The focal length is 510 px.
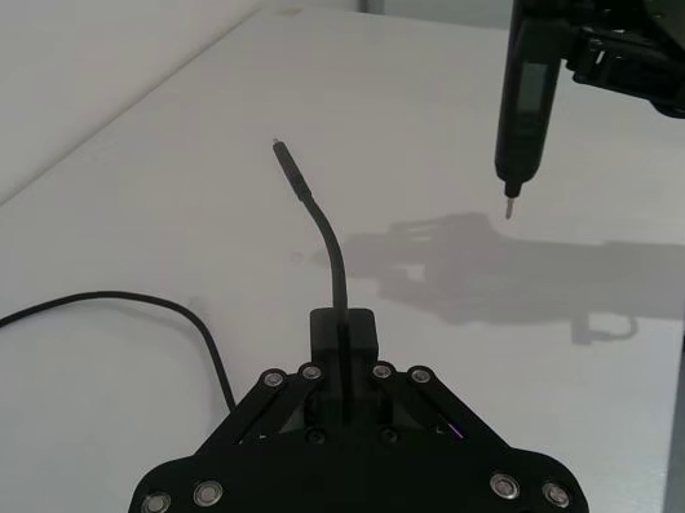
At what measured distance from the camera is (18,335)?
12.39 inches

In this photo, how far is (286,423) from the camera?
12.8 centimetres

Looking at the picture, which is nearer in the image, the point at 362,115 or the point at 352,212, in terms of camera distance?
the point at 352,212

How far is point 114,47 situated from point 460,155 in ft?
1.16

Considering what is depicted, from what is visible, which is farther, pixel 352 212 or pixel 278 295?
pixel 352 212

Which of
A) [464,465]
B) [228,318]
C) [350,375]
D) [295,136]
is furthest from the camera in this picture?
[295,136]

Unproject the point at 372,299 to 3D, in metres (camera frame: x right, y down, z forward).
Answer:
(0.019, 0.028, 0.331)

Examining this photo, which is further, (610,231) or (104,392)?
(610,231)

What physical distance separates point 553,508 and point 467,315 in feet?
0.74

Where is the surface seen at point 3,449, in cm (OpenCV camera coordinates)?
(-18.2, 10.3, 26.0)

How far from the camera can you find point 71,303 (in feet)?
1.10

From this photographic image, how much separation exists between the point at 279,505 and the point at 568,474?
58 millimetres

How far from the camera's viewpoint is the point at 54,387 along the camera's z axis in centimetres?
28.7

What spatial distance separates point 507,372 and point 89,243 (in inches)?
12.04

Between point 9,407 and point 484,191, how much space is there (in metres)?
0.35

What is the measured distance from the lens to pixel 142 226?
0.39 metres

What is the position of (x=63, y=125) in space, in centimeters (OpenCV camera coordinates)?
(-25.9, -12.2, 46.4)

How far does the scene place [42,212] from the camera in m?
0.40

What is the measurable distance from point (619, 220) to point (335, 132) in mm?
248

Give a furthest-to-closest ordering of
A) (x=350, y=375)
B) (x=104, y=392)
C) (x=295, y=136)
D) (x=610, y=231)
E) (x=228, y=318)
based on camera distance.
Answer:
(x=295, y=136)
(x=610, y=231)
(x=228, y=318)
(x=104, y=392)
(x=350, y=375)

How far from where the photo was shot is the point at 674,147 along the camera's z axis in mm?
444

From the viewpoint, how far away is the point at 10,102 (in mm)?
407

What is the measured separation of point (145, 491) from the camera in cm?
9.7
